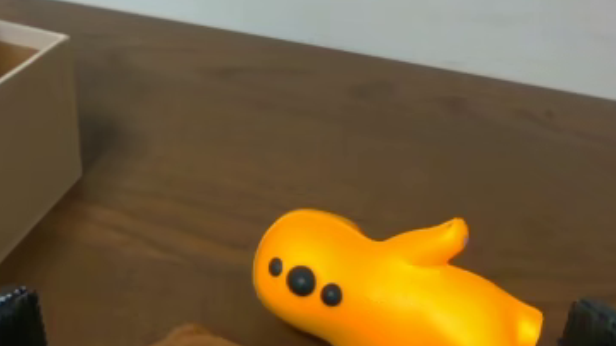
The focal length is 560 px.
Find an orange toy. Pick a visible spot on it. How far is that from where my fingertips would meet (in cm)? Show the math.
Where the fingertips would meet: pixel (296, 337), depth ≈ 9.5 cm
Orange toy: pixel (430, 333), depth ≈ 23.5 cm
Forward = object depth − fingertip depth = 23.5 − 9.5 = 14.0 cm
Right of the fingertips ≈ 5.6 cm
Down from the fingertips ≈ 5.0 cm
Distance = √(forward² + right² + down²) = √(14.0² + 5.6² + 5.0²) = 15.9 cm
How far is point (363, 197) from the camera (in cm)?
40.3
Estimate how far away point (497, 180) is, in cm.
44.3
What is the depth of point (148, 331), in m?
0.29
